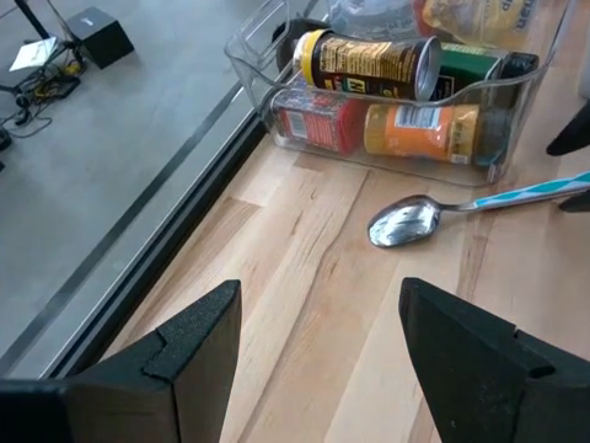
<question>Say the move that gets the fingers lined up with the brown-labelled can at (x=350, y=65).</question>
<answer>right: 1.7 in and up: 2.6 in</answer>
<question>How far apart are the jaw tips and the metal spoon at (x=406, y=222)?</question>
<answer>8.8 in</answer>
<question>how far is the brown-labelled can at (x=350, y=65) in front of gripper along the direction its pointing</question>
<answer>10.0 in</answer>
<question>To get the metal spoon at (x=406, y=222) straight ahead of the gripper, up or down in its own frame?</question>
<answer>down</answer>
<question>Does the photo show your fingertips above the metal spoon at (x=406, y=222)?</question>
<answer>no</answer>
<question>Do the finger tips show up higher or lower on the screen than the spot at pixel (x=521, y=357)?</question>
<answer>higher</answer>
